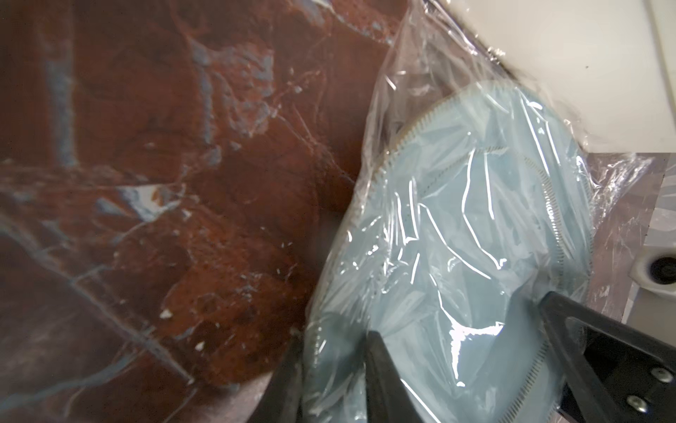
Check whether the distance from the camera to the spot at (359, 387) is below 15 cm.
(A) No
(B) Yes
B
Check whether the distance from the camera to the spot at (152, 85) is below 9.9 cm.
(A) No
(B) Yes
B
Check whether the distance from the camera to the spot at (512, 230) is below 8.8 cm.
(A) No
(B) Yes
A
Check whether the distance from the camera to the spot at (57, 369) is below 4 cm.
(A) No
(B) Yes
A
